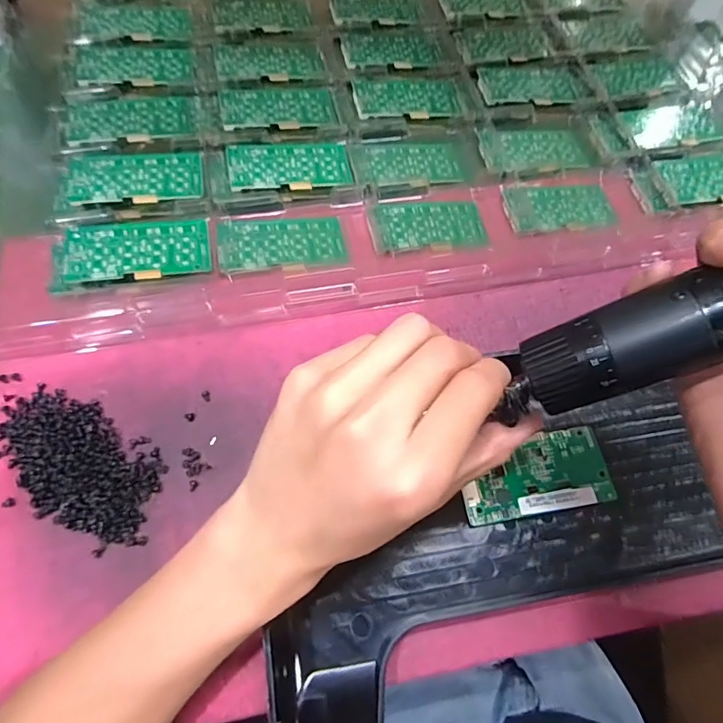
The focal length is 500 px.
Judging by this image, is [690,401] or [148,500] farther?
[148,500]

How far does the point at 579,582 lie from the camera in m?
0.290

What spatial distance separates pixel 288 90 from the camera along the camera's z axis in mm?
441

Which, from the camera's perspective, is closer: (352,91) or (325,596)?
(325,596)

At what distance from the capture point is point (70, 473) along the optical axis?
298 millimetres

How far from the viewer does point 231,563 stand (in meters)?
0.205

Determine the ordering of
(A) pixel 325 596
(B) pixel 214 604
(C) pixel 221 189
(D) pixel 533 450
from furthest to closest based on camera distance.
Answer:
(C) pixel 221 189, (D) pixel 533 450, (A) pixel 325 596, (B) pixel 214 604

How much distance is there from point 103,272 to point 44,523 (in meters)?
0.162

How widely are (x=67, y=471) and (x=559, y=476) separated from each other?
0.298m

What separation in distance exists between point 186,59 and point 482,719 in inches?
24.55

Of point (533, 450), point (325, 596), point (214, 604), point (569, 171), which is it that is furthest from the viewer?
point (569, 171)

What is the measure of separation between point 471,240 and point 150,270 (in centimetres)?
24.1

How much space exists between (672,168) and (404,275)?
0.831 ft

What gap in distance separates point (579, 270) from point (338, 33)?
1.089 ft

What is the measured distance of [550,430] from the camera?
32.1 cm

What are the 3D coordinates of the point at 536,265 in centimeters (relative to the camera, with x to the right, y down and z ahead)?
(13.7, -7.5, 38.4)

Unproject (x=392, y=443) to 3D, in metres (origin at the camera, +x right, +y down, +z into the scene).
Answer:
(0.011, 0.027, 0.165)

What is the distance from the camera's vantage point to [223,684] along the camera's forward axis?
0.266m

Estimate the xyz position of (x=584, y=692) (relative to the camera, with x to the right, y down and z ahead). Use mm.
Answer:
(192, 283, 422)

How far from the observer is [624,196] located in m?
0.424

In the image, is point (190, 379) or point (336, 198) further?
point (336, 198)

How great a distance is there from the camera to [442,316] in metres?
0.365

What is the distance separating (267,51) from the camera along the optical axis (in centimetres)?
46.4
